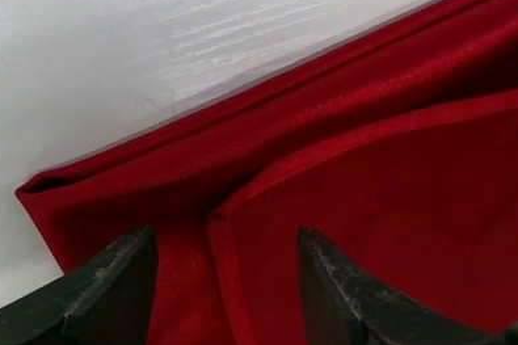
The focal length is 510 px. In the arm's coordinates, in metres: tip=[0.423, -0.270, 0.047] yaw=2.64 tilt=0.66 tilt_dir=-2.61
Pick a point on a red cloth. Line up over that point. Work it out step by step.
Red cloth: at (445, 144)
Where the gripper would land: (203, 208)
Gap right in the image ≈ 0.095 m
Gap up in the image ≈ 0.011 m
Image right, in the arm's axes = (cos(yaw), sin(yaw)) = (cos(2.64), sin(2.64)) = (-0.877, 0.481)
Image up, in the arm's axes = (-sin(yaw), cos(yaw)) = (-0.481, -0.877)
Move = gap right × image right + gap up × image up = 0.095 × (-0.877, 0.481) + 0.011 × (-0.481, -0.877) = (-0.089, 0.036) m
Target = tip + move = (0.423, -0.270) + (-0.089, 0.036) = (0.334, -0.234) m
Length of the move = √((-0.089)² + 0.036²) = 0.096 m
Lined up to begin with (within 0.02 m)? 0.096 ≥ 0.02, so no
